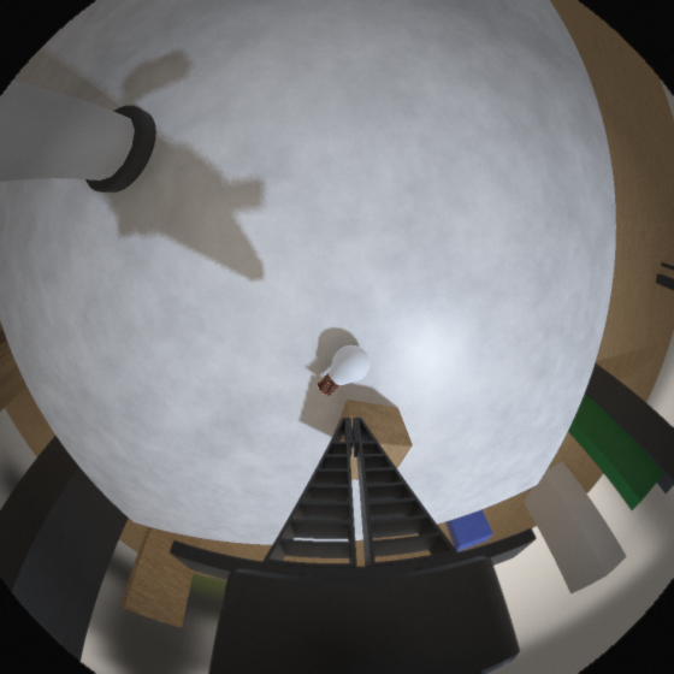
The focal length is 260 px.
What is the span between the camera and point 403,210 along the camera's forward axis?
19.0cm

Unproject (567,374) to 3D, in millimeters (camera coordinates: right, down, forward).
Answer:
(351, 58, 278)

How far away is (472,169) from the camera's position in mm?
174

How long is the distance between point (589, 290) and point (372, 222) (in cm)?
31.6

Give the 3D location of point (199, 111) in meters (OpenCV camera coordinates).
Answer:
(-0.120, -0.197, 0.139)

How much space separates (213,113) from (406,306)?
24.7cm

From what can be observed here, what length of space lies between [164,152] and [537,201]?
36.4 cm

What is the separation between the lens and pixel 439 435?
29.5 centimetres

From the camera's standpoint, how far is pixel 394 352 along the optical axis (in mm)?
242

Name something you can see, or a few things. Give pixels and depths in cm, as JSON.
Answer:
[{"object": "cube", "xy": [382, 427], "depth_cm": 23.1}, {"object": "bulb", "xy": [344, 368], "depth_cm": 21.0}]

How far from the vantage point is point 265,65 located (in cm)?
12.6

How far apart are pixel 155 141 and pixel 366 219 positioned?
213 millimetres

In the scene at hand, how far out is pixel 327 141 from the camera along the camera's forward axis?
16.4cm

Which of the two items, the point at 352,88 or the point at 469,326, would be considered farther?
the point at 469,326

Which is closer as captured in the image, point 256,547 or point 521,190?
point 521,190

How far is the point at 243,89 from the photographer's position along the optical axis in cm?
13.6

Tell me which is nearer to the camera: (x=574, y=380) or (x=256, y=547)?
(x=574, y=380)

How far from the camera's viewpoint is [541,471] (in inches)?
15.35
